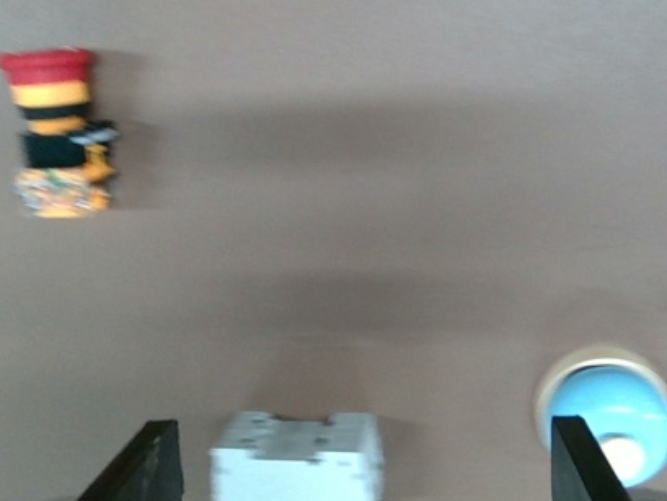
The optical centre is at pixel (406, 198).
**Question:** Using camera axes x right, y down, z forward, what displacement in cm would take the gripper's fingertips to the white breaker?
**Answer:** (-4.1, 7.8, 14.1)

